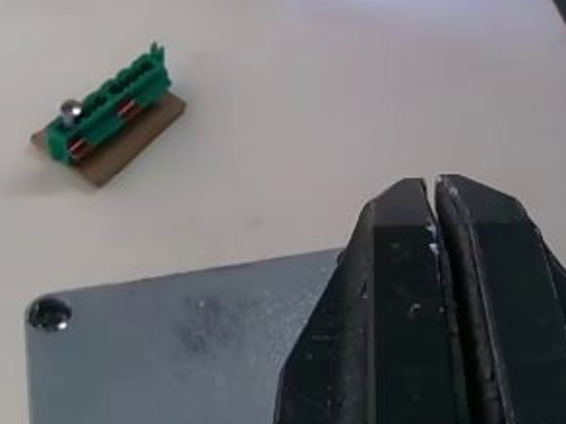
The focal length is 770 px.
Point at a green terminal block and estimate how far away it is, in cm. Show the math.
Location: (90, 122)
Edges: (47, 149), (163, 68)
Span in pixels = √((163 − 47)² + (149 − 68)²) = 141 px
True span ≈ 4.4 cm
Depth = focal length × true span / span in pixels = 770 × 4.4 / 141 = 24.0 cm
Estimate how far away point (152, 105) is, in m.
0.252
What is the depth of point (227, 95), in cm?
26.9
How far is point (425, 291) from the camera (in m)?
0.069
